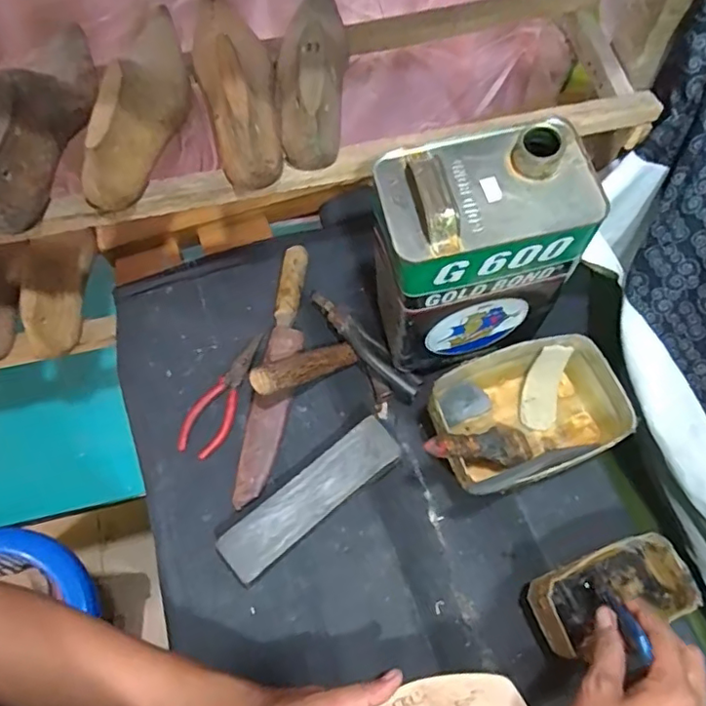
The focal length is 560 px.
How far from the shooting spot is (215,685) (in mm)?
432

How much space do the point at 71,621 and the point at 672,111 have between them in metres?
0.69

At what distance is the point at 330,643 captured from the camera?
527 mm

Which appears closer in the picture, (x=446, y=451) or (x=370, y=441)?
(x=446, y=451)

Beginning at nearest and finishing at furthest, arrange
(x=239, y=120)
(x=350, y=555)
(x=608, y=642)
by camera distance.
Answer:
(x=608, y=642), (x=239, y=120), (x=350, y=555)

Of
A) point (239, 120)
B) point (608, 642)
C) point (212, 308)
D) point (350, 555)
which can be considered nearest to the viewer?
point (608, 642)

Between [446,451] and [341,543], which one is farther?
[341,543]

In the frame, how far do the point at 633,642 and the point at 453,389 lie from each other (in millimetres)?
268

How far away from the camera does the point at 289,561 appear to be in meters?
0.55

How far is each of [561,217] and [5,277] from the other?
24.37 inches

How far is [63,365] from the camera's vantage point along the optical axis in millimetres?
905

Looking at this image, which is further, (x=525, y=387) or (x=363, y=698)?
(x=525, y=387)

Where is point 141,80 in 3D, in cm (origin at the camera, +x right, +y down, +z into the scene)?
(-18.8, -24.2, 50.2)

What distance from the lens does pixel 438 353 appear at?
23.11 inches

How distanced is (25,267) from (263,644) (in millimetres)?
504

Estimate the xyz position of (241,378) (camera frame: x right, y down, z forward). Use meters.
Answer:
(-0.122, 0.028, 0.617)

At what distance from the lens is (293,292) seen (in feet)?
2.13

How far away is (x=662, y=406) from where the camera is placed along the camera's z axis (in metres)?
0.69

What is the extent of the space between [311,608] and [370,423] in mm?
183

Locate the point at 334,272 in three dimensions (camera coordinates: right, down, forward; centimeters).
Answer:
(-2.2, -10.0, 70.0)

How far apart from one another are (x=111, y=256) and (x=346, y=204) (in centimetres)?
30.3

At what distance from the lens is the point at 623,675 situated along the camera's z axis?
379 mm
